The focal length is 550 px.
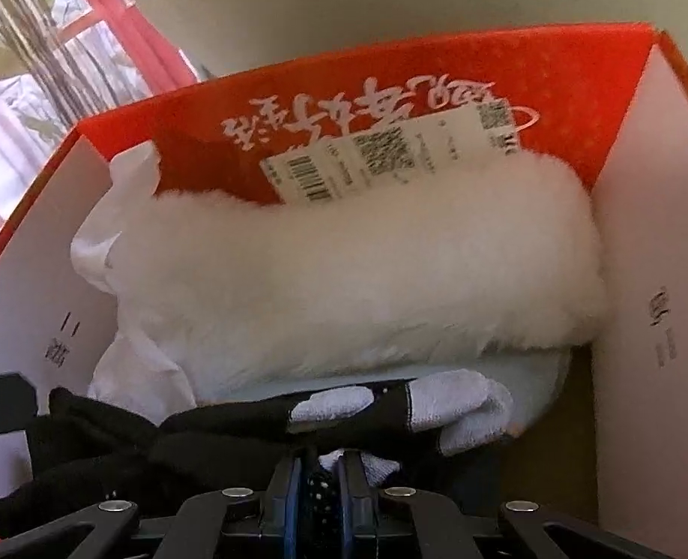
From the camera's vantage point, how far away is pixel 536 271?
0.212 meters

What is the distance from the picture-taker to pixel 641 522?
0.153 meters

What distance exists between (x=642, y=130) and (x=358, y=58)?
126mm

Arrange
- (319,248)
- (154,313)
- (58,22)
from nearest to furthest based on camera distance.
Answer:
(154,313) → (319,248) → (58,22)

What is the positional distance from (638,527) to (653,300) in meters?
0.079

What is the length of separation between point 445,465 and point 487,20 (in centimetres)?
23.0

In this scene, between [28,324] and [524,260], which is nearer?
[524,260]

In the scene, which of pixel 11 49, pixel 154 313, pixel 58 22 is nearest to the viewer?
pixel 154 313

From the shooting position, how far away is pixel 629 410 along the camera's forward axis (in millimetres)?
181

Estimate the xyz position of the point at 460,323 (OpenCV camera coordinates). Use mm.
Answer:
(45, 16, 214)

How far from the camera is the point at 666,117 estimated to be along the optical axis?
18.4cm

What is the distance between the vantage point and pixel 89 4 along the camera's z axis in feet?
2.016

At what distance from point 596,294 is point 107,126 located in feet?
0.857

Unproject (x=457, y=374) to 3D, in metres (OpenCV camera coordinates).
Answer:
(0.033, 0.027, 0.160)

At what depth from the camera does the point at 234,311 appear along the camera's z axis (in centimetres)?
22.8

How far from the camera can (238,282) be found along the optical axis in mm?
233

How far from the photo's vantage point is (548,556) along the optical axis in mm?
68

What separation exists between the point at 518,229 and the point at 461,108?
0.212 feet

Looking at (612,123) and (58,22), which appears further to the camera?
(58,22)

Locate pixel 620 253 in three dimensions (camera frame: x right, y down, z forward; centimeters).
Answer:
(11.6, -1.3, 21.5)

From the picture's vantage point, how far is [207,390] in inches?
8.37

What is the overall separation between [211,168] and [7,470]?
188mm

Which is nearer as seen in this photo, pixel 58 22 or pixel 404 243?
pixel 404 243
